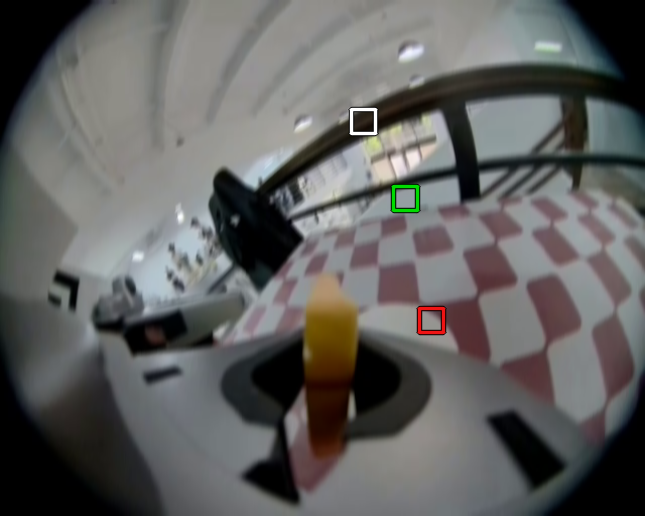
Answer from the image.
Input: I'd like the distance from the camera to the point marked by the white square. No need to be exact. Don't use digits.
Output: Thirty-one centimetres.
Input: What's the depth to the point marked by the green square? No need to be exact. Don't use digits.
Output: One hundred seventy-nine centimetres.
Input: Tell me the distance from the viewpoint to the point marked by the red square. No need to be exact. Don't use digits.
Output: Fifteen centimetres.
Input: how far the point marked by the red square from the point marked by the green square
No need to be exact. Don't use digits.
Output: Two hundred five centimetres.
